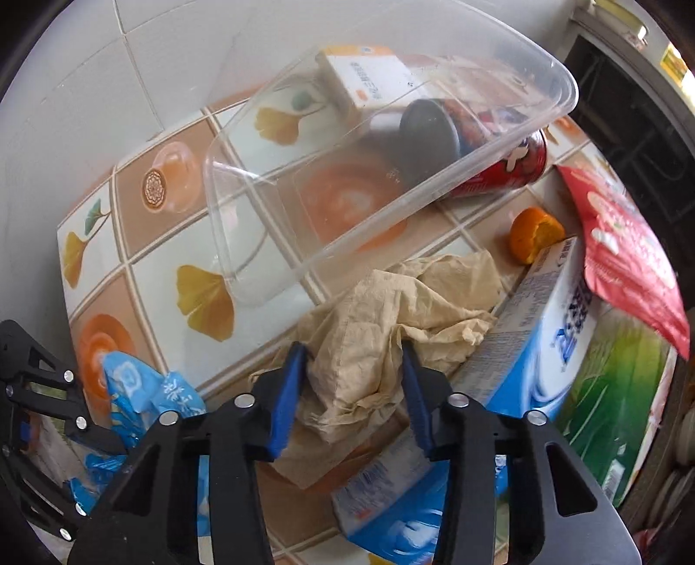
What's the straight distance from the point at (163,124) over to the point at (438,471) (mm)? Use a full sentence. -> The point at (163,124) and the point at (438,471) are 305 millimeters apart.
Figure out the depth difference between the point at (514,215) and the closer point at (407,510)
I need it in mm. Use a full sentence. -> The additional distance from the camera to the point at (514,215), beyond the point at (407,510), is 109 millimeters.
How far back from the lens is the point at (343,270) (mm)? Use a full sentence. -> The point at (343,270) appears at a camera distance of 151 millimeters.
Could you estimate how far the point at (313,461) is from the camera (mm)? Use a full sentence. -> From the viewpoint of this photo, the point at (313,461) is 113 millimeters away.
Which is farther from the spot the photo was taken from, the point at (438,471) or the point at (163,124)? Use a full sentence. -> In terms of distance to the camera, between the point at (438,471) and the point at (163,124) the larger belongs to the point at (163,124).
